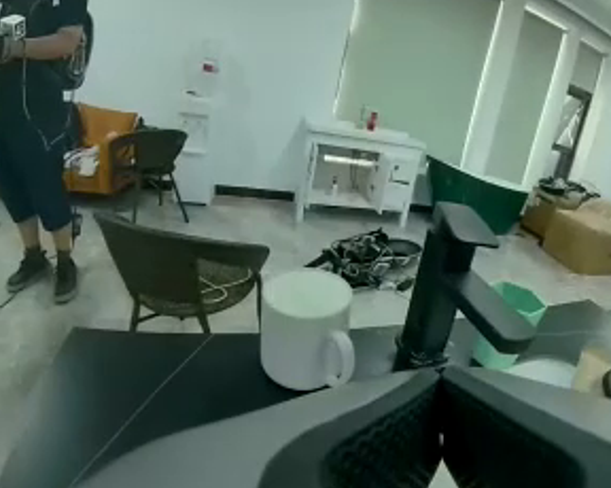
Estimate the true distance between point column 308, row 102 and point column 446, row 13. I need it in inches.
~65.1 in
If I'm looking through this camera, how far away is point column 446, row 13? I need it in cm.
~247.5 cm
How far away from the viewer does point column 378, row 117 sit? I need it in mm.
~2930 mm
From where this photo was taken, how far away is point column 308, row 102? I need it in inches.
~109.6 in
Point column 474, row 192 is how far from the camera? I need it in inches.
~99.8 in
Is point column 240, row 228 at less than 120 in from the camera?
Yes
